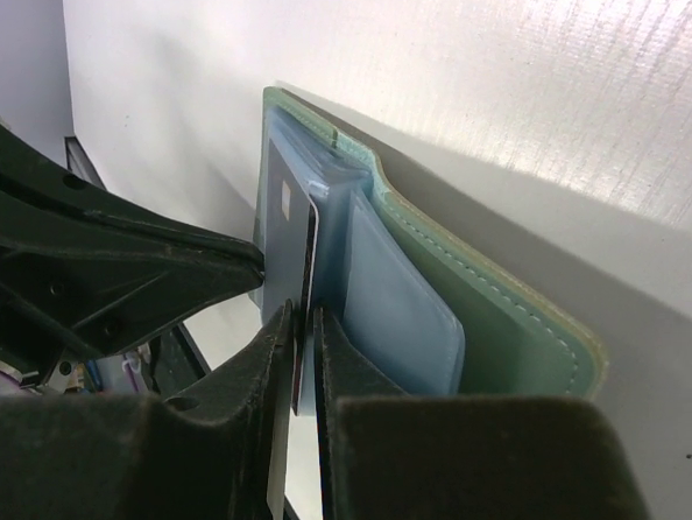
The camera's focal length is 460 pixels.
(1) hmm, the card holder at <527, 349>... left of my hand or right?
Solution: right
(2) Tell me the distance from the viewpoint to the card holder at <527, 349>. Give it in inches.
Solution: 3.6
